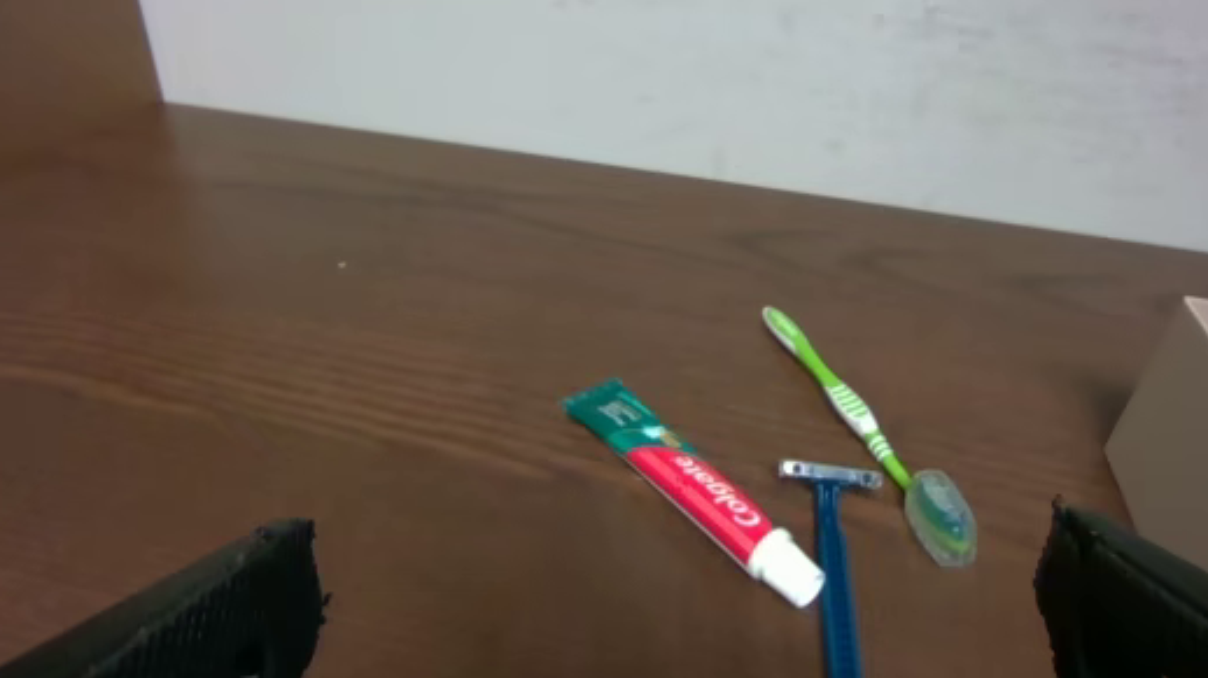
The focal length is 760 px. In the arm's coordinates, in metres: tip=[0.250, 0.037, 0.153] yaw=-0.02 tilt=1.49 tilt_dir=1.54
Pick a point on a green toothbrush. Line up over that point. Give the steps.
Green toothbrush: at (936, 509)
Where the gripper would land: below the image
Offset right in the image ≈ 0.130 m
Offset up in the image ≈ 0.157 m
Image right, in the arm's axes = (cos(yaw), sin(yaw)) = (cos(-0.02), sin(-0.02)) = (1.000, -0.020)
Image up, in the arm's axes = (-sin(yaw), cos(yaw)) = (0.020, 1.000)
Move = offset right × image right + offset up × image up = 0.130 × (1.000, -0.020) + 0.157 × (0.020, 1.000) = (0.133, 0.154) m
Goal = tip + move = (0.250, 0.037) + (0.133, 0.154) = (0.383, 0.191) m
Distance to move = √(0.133² + 0.154²) = 0.203 m
Lined up already (within 0.02 m)? 0.203 ≥ 0.02, so no
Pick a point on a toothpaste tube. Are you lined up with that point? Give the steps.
Toothpaste tube: at (605, 408)
Where the gripper would land: below the image
Offset right in the image ≈ -0.011 m
Offset up in the image ≈ 0.210 m
Image right, in the arm's axes = (cos(yaw), sin(yaw)) = (cos(-0.02), sin(-0.02)) = (1.000, -0.020)
Image up, in the arm's axes = (-sin(yaw), cos(yaw)) = (0.020, 1.000)
Move = offset right × image right + offset up × image up = -0.011 × (1.000, -0.020) + 0.210 × (0.020, 1.000) = (-0.007, 0.210) m
Goal = tip + move = (0.250, 0.037) + (-0.007, 0.210) = (0.243, 0.247) m
Distance to move = √((-0.007)² + 0.210²) = 0.210 m
Lined up (within 0.02 m)? 0.210 ≥ 0.02, so no
